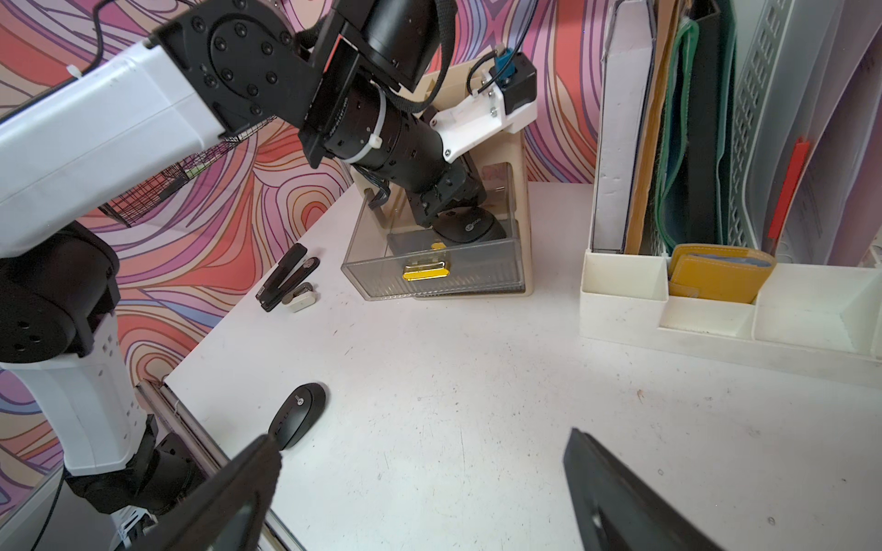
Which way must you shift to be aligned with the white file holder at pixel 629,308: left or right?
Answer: Right, I think.
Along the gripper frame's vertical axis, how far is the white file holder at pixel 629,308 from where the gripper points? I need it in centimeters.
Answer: It's 11.1cm down in the gripper's frame.
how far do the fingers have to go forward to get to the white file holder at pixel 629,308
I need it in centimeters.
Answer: 25.3cm forward.
